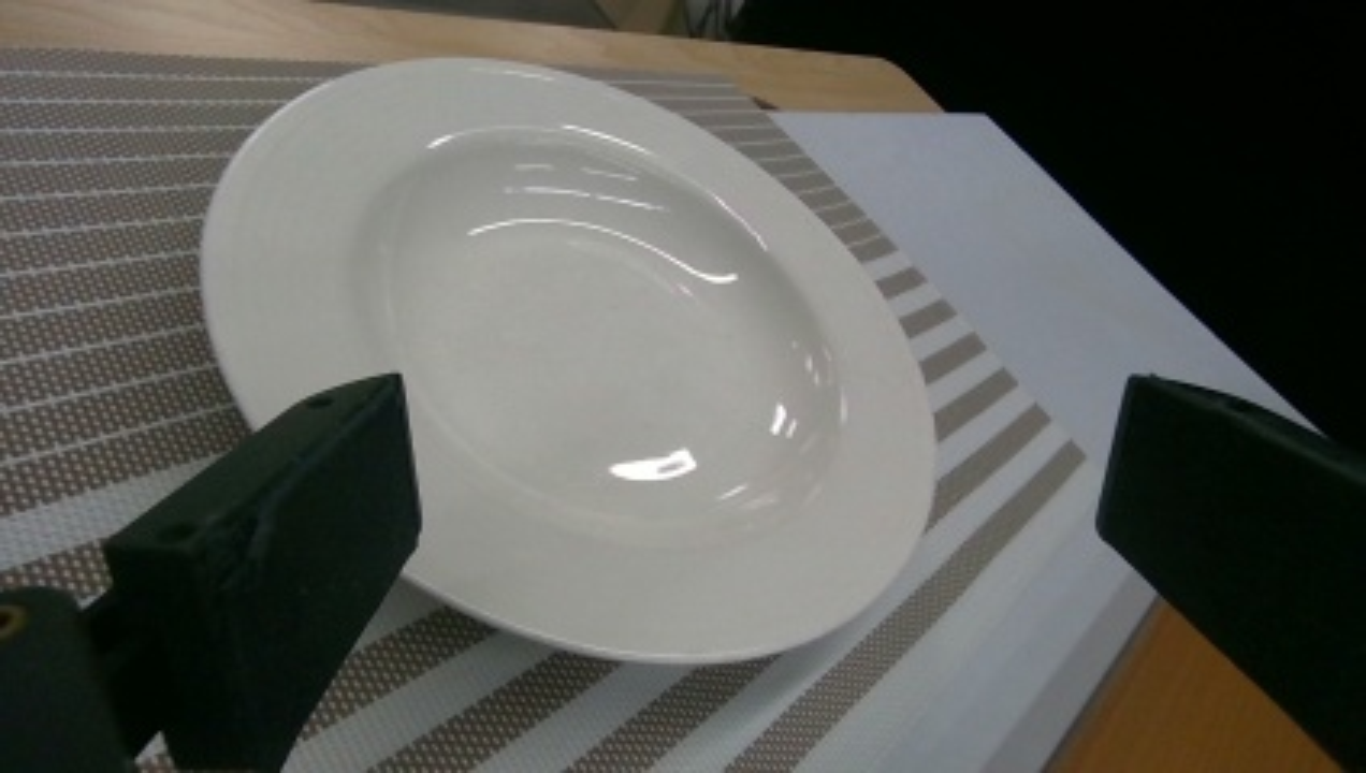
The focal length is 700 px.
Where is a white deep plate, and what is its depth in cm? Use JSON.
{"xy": [484, 233], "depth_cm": 22.7}
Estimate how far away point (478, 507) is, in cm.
15.3
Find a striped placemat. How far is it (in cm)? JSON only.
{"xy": [459, 697], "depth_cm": 15.4}
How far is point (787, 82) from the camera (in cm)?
49.1
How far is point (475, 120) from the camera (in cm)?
22.8
